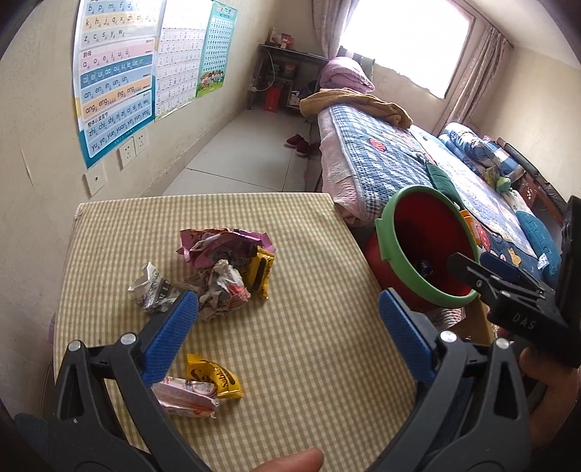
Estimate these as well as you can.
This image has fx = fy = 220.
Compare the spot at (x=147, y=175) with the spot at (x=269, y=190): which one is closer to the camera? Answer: The spot at (x=147, y=175).
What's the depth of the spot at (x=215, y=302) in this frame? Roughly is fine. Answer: About 9 inches.
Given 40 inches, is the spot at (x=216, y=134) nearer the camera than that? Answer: No.
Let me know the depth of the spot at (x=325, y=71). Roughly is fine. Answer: About 66 inches.
